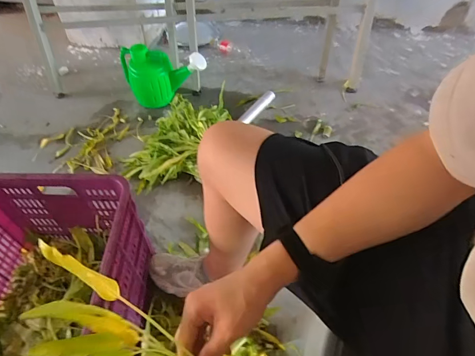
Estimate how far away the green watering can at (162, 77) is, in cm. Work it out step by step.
Edges: (121, 64), (207, 64)
True span ~ 37.2 cm
Apparent span = 207 - 121 = 86 px
Focal length ~ 330 px
Distance from the camera = focal length * true span / apparent span = 330 * 37.2 / 86 = 142.7 cm
